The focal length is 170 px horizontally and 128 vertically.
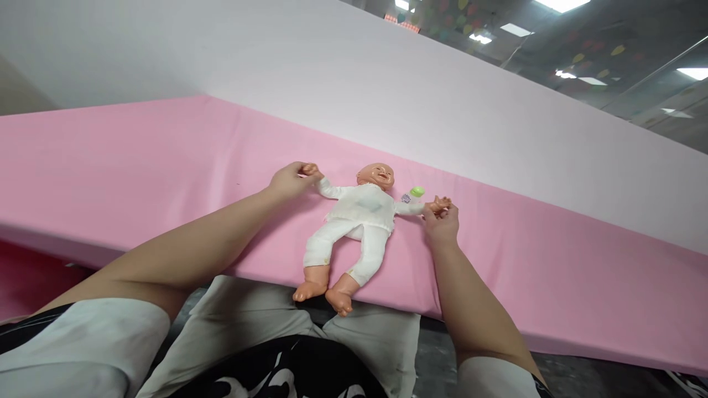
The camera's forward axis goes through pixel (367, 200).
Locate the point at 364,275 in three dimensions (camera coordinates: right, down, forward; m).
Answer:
(-0.005, 0.180, 0.310)

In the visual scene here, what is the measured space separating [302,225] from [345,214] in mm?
106

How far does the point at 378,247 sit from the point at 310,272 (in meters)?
0.139

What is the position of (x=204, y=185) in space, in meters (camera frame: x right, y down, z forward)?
(-0.396, -0.046, 0.420)

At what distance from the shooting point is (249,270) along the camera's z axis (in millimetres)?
309

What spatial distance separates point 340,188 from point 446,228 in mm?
316

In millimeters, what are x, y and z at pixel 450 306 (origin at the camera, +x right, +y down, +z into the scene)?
(162, 277, 338)

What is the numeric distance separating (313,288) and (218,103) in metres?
1.053

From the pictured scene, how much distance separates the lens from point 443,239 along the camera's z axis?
396 mm

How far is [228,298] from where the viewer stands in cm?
36.9

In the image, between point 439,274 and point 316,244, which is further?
point 439,274

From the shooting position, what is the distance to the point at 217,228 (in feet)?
0.916

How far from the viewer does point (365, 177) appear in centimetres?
49.5

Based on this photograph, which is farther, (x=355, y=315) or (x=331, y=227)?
(x=355, y=315)

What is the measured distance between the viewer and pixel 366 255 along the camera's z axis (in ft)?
1.110

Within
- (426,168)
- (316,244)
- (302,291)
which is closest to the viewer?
(302,291)

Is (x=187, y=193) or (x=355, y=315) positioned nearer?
(x=187, y=193)

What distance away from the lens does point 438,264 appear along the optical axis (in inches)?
15.34

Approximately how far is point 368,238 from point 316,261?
113mm

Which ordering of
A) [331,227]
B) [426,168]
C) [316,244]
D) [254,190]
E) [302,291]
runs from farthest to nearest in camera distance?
[426,168]
[254,190]
[331,227]
[316,244]
[302,291]

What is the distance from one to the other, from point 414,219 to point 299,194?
33.8cm

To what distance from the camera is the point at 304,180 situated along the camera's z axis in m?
0.386

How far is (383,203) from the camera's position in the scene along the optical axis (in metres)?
0.458
